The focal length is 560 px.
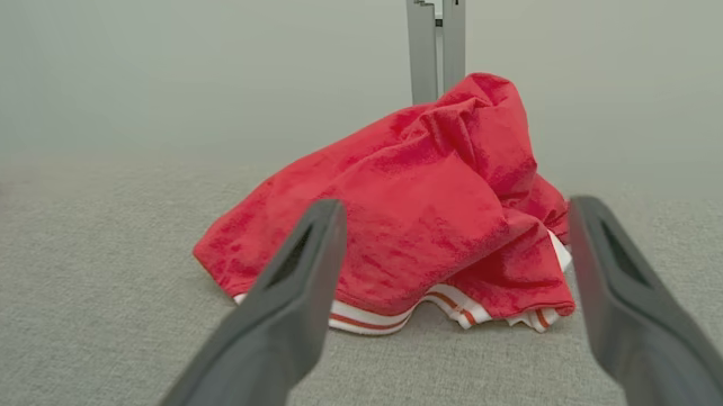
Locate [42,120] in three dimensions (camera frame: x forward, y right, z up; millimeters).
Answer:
(1060, -565, 149)

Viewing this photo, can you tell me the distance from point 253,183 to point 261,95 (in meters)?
0.414

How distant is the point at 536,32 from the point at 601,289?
69.6 centimetres

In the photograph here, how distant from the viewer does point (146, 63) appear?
0.930 meters

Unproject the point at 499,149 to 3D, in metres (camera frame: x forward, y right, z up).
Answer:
(0.322, 0.082, 0.032)

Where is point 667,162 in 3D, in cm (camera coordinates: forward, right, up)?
(72.7, 42.6, 5.5)

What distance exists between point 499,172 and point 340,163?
0.343ft

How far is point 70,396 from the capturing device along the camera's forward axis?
305 mm

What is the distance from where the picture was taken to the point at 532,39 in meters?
0.713

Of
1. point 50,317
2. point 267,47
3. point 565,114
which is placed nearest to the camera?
point 50,317

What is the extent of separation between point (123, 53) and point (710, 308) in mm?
911

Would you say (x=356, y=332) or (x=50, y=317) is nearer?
(x=356, y=332)

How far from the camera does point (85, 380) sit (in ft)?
1.026

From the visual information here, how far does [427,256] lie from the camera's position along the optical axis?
0.287 m

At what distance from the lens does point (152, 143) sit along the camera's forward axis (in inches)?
39.49

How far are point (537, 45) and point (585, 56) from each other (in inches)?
2.54

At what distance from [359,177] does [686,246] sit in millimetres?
228

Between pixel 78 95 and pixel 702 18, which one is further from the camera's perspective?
pixel 78 95

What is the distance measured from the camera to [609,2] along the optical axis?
0.658m

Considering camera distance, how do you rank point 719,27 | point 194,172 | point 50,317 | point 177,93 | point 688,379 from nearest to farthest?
point 688,379
point 50,317
point 194,172
point 719,27
point 177,93

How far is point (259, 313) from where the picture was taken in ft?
0.281

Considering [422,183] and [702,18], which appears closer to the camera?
[422,183]

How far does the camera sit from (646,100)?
69.8cm
